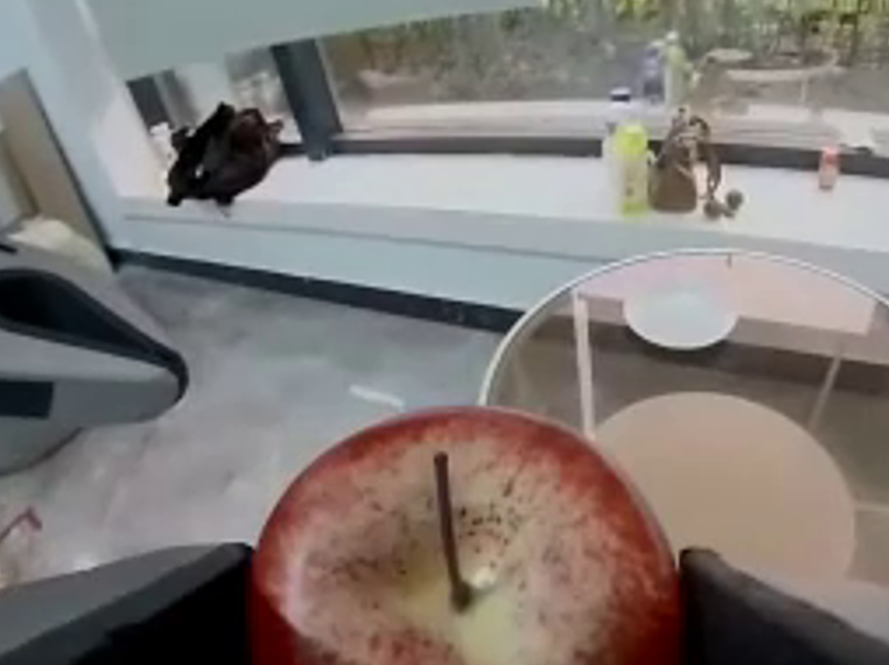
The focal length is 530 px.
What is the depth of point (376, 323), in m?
1.708
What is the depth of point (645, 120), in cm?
133.2
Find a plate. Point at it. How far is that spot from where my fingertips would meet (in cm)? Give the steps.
Where the fingertips would meet: pixel (420, 538), depth ≈ 10.7 cm
Plate: pixel (677, 313), depth ≈ 75.2 cm
Forward = object depth - fingertip depth = 75.2 - 10.7 = 64.5 cm
Right of the fingertips ≈ 34.1 cm
Down from the fingertips ≈ -1.9 cm
Total distance = √(forward² + right² + down²) = √(64.5² + 34.1² + (-1.9)²) = 73.0 cm
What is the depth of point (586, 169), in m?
1.333
